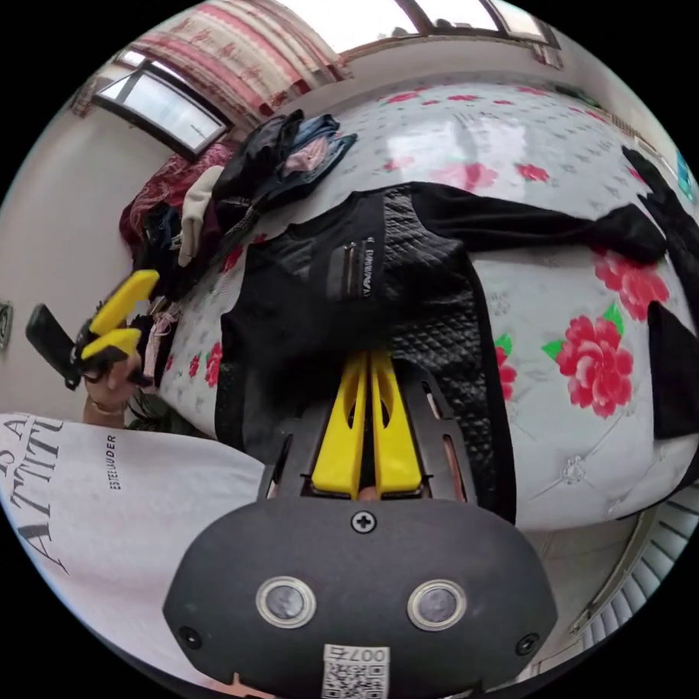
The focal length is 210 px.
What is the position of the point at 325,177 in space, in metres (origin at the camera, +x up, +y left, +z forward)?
(0.516, 0.076, 0.521)

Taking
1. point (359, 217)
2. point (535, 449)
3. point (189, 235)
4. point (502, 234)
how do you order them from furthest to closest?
point (189, 235) > point (359, 217) > point (502, 234) > point (535, 449)

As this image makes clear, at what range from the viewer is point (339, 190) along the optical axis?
17.89 inches

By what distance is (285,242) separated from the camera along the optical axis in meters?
0.461

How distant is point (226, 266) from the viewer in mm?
641

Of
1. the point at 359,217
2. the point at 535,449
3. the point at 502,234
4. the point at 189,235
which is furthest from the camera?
the point at 189,235

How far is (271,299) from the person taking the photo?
40.5cm

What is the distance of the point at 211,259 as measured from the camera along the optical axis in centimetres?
69.5

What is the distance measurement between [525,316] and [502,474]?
18.3 centimetres

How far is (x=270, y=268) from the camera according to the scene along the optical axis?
0.448 meters

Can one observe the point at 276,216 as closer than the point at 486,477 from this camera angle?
No

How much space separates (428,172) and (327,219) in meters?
0.246

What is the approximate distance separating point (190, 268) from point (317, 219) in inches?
24.51

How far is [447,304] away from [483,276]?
71 millimetres

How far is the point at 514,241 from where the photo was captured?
0.709 feet

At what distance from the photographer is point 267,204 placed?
576 millimetres

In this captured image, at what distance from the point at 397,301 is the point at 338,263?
0.140 m

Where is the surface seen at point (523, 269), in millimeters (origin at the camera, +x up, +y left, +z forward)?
(109, -230, 215)

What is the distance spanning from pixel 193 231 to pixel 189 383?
1.667ft

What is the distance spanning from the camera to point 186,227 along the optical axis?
52.8cm

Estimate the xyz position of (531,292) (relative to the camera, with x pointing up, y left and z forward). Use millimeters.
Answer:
(74, -228, 204)

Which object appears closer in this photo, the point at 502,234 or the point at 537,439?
the point at 537,439

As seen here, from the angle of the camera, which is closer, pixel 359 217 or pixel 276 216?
pixel 359 217
